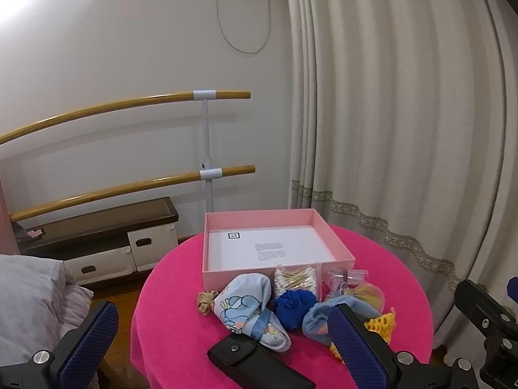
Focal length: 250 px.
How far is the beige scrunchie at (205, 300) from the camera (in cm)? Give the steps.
Physical size ~ 4.8 cm
Endpoints: (201, 314), (209, 291)
Size in pixels = sqrt((209 - 201)**2 + (314 - 291)**2) = 24 px
Distance = focal length * physical size / size in pixels = 250 * 4.8 / 24 = 50.0 cm
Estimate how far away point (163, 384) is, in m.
0.343
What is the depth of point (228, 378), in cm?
34.5
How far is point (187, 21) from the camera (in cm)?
131.7
